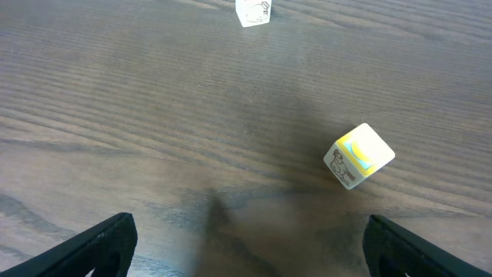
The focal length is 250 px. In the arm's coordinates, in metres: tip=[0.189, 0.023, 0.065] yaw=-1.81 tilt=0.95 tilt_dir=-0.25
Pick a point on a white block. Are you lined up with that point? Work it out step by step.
White block: at (359, 154)
Where the gripper would land if lowered straight down: (243, 246)
Gap right in the image ≈ 0.074 m
Gap up in the image ≈ 0.054 m
Image right, in the arm's axes = (cos(yaw), sin(yaw)) = (cos(-1.81), sin(-1.81)) = (-0.237, -0.972)
Image up, in the arm's axes = (-sin(yaw), cos(yaw)) = (0.972, -0.237)
Move = gap right × image right + gap up × image up = 0.074 × (-0.237, -0.972) + 0.054 × (0.972, -0.237) = (0.035, -0.085) m
New position = tip + move = (0.189, 0.023) + (0.035, -0.085) = (0.224, -0.062) m
Distance to move = √(0.035² + (-0.085)²) = 0.092 m
Lined up (within 0.02 m)? 0.092 ≥ 0.02, so no
